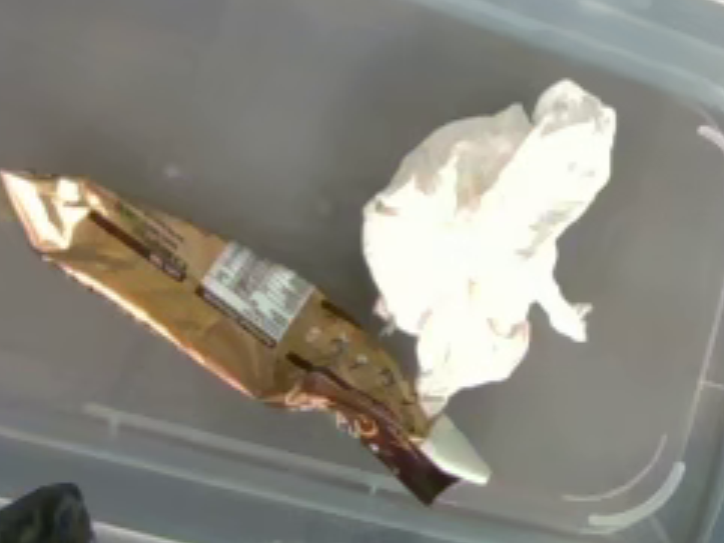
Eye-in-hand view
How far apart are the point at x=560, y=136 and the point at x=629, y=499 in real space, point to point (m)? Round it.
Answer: About 0.13 m.
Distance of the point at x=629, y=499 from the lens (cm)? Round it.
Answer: About 34 cm.
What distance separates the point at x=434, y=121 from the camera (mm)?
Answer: About 342 mm.
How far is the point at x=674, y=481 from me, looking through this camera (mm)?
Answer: About 341 mm.
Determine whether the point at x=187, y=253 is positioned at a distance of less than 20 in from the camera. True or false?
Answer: True.
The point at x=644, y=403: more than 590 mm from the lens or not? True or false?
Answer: False.
